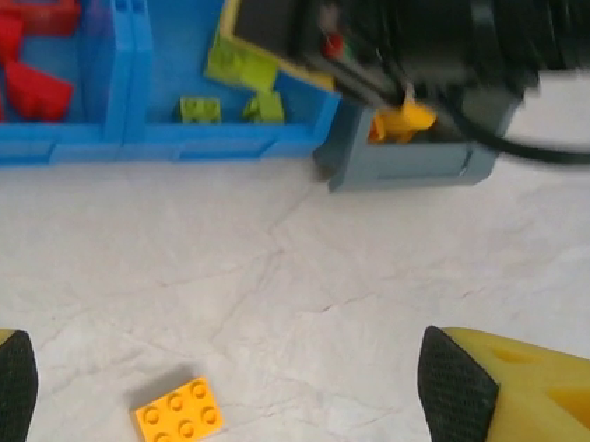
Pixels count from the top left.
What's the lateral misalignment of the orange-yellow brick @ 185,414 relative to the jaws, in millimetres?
left: 23 mm
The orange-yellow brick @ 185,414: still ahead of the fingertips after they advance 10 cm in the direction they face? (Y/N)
Y
